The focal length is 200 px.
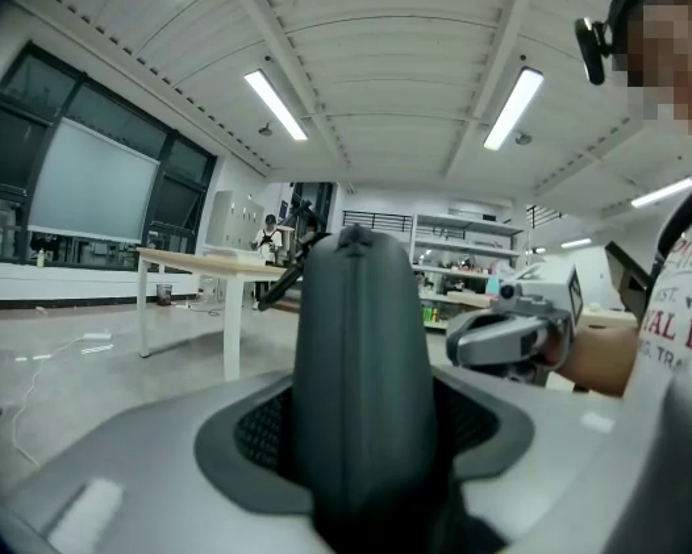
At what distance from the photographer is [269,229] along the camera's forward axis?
10.106 feet

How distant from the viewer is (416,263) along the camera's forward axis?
287.5 centimetres

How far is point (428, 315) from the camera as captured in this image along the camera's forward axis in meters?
2.505

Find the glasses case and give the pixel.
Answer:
(358, 354)

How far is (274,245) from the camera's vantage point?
299.0 cm
